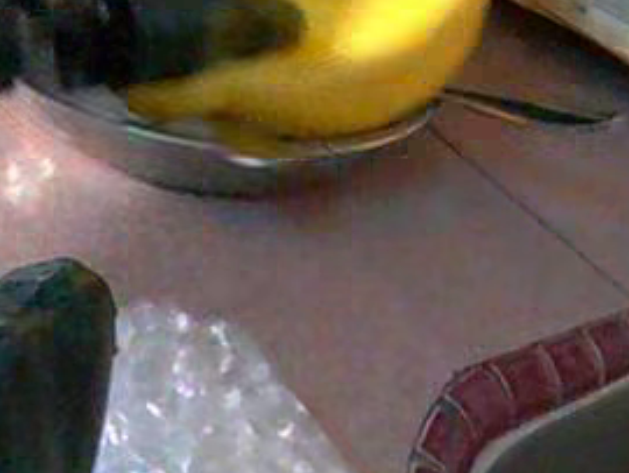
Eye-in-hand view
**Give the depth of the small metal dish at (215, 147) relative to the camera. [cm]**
27.6 centimetres.

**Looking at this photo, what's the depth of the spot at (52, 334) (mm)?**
84 millimetres.

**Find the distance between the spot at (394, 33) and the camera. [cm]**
28.7 centimetres.

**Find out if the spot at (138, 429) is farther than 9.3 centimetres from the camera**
Yep.

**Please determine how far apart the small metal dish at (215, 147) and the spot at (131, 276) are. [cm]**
4.6 centimetres.

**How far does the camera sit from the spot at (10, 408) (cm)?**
7.3 centimetres.

